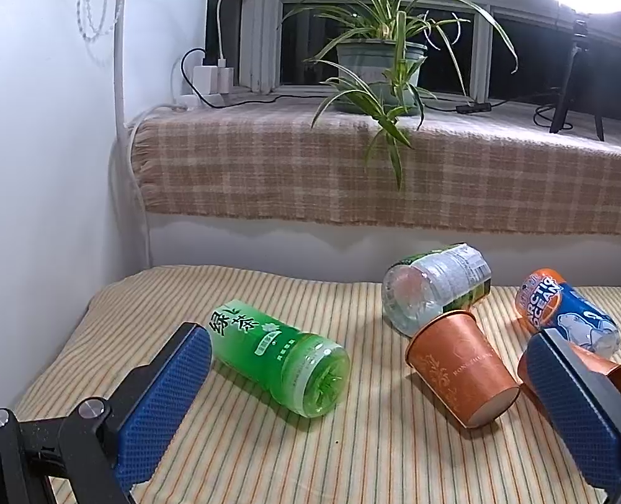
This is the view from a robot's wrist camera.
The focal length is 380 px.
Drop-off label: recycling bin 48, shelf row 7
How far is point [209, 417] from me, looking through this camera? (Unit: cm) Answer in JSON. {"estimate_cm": 28.3}
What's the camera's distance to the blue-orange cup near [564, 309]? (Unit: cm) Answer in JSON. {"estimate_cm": 30.9}
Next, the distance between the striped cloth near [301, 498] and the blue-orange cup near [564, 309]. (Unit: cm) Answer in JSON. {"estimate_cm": 29.3}
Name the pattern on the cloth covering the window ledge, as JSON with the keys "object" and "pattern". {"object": "ledge cloth", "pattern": "plaid"}
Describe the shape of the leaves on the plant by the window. long, thin and arching
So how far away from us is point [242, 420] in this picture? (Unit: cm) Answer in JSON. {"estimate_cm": 28.3}
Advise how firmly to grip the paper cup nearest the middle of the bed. gently, to avoid crushing it
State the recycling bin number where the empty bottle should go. bin 48
